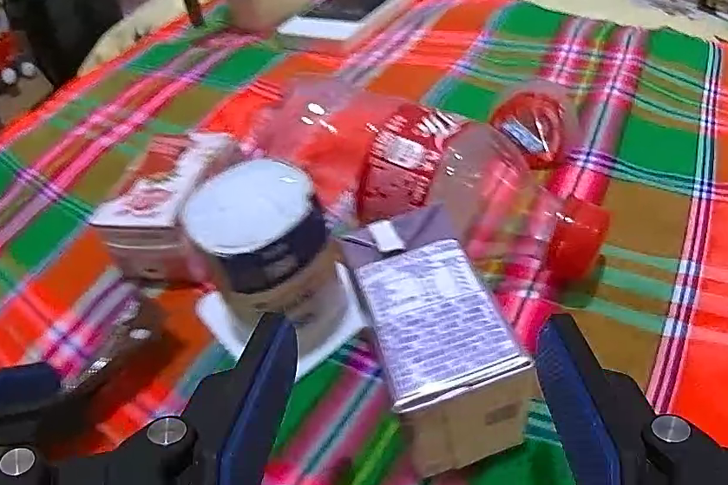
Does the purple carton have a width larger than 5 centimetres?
nope
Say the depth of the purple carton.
about 13 centimetres
